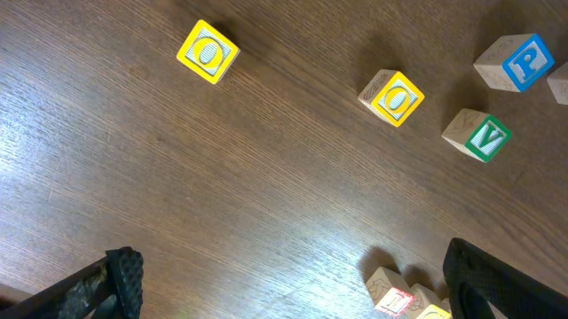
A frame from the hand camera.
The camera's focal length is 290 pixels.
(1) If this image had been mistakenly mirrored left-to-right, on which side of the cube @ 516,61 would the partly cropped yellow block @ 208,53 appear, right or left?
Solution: Right.
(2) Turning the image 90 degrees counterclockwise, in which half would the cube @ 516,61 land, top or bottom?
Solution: Top.
